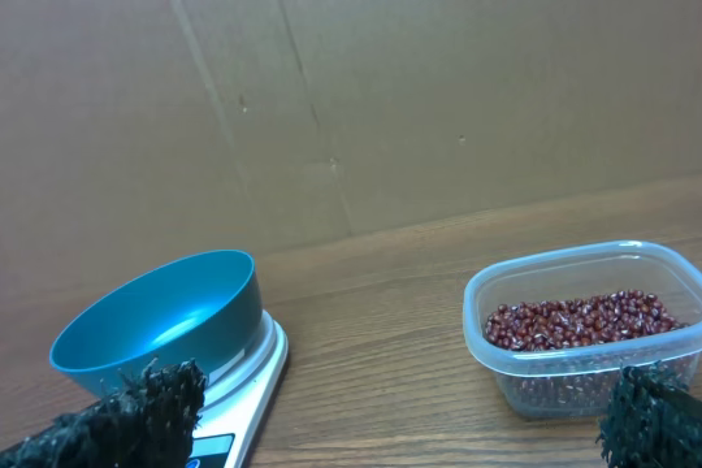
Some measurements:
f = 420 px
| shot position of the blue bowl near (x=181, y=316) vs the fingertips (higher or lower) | higher |
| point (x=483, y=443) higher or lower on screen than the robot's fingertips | lower |
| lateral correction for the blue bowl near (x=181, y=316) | left |
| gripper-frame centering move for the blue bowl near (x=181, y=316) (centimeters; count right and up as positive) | (-23.8, -18.9) |
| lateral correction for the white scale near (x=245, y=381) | left |
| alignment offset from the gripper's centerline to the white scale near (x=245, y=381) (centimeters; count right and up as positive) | (-14.2, -19.3) |
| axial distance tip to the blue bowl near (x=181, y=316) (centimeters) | 28.5 |
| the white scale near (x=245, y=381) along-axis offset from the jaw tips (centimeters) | 20.0 |
